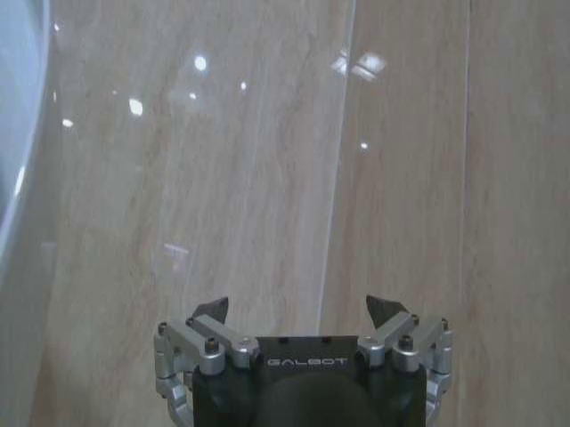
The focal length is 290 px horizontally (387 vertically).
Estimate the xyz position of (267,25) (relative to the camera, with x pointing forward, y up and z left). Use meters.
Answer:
(0.660, 0.332, 0.045)

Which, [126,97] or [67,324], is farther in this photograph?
[126,97]

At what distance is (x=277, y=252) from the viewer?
0.613 m

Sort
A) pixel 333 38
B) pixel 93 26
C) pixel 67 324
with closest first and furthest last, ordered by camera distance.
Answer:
pixel 67 324 → pixel 93 26 → pixel 333 38

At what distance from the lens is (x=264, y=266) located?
1.964ft

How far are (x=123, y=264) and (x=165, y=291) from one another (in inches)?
3.14

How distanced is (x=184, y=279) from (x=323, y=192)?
33.3cm

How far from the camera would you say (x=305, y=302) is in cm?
62.8

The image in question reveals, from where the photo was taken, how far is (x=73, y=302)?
0.484 m

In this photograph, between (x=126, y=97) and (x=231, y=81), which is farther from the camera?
(x=231, y=81)

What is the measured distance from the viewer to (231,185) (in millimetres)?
585

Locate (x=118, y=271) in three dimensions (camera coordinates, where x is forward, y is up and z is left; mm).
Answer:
(508, -71, 299)

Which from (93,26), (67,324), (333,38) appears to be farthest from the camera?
(333,38)

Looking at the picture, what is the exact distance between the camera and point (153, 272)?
52.5 cm

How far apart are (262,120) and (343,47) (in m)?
0.280

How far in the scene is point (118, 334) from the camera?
19.73 inches

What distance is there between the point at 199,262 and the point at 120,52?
0.330 m

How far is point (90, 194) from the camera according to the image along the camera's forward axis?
50.1cm

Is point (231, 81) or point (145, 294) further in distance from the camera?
point (231, 81)

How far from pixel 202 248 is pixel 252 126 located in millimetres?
219

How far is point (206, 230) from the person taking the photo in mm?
559

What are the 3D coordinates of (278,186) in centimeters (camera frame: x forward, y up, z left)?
(62.7, 5.2, 1.9)

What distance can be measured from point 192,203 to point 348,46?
49.4cm
